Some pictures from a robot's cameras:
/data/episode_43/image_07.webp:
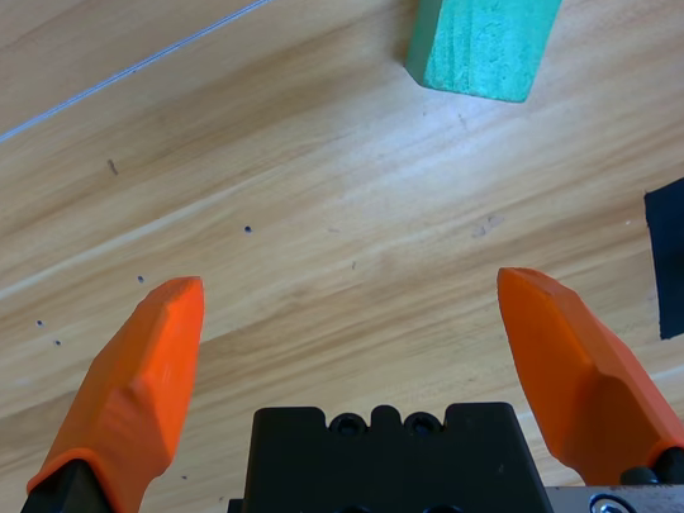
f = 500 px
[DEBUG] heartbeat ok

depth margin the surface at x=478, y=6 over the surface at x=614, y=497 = 0.102 meters.
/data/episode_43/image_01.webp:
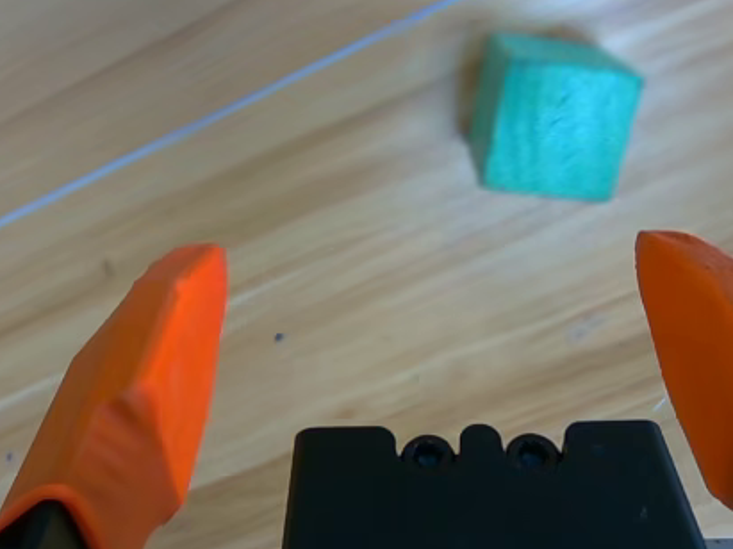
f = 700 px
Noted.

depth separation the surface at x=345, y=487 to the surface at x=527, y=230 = 0.184 meters.
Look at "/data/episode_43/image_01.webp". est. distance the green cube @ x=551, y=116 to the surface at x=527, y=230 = 0.069 meters.
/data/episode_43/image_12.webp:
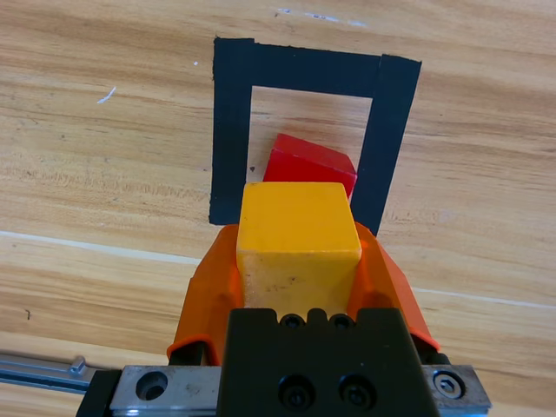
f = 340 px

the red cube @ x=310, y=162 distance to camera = 0.149 meters.
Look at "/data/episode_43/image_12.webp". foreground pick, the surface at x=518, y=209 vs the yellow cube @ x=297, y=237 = The yellow cube @ x=297, y=237.
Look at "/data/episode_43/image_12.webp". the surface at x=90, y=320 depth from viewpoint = 0.252 meters.
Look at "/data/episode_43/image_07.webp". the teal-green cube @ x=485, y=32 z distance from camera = 0.174 meters.
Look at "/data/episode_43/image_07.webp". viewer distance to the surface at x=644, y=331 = 0.299 meters.
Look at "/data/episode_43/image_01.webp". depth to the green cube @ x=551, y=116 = 0.197 meters.
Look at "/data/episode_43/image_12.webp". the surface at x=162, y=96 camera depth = 0.182 meters.
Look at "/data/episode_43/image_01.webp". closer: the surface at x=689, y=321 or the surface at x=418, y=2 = The surface at x=689, y=321.
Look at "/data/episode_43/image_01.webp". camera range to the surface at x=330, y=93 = 0.235 meters.
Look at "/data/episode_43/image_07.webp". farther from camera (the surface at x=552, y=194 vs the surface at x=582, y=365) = The surface at x=552, y=194.
